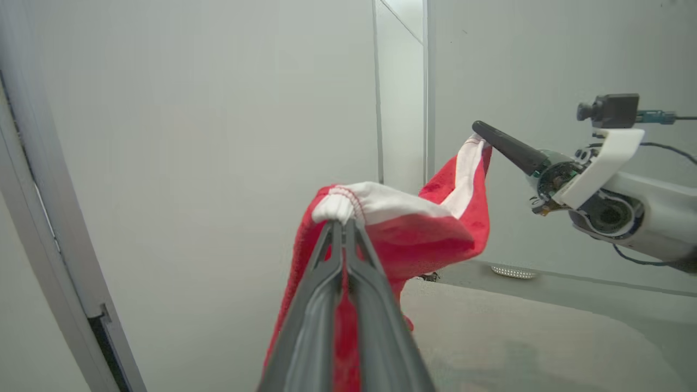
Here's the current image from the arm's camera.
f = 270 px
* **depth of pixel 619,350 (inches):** 16.3
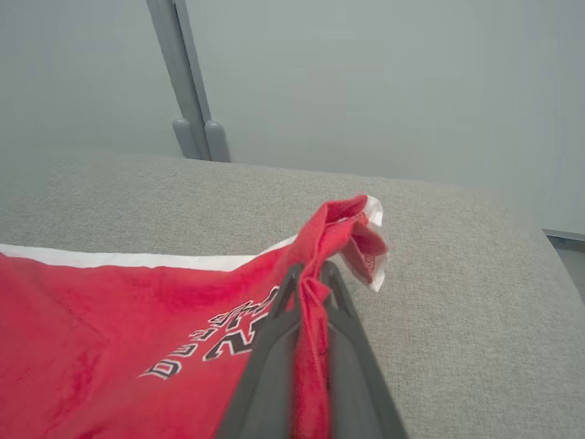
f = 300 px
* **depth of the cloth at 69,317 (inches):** 7.2
